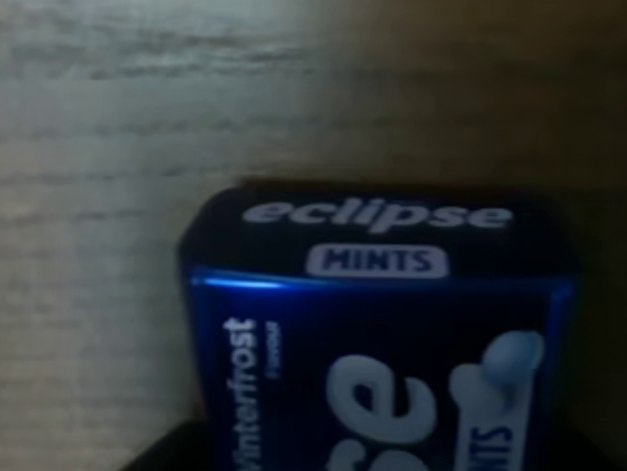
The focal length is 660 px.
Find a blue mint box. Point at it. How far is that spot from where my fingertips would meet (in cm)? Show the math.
Where the fingertips would meet: pixel (389, 424), depth ≈ 9.9 cm
Blue mint box: pixel (381, 379), depth ≈ 6.6 cm
Forward = object depth − fingertip depth = 6.6 − 9.9 = -3.3 cm
Right of the fingertips ≈ -0.1 cm
Down from the fingertips ≈ -1.5 cm
Distance = √(forward² + right² + down²) = √((-3.3)² + (-0.1)² + (-1.5)²) = 3.6 cm
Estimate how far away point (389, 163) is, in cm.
7.9
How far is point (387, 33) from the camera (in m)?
0.073
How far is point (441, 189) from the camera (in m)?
0.080
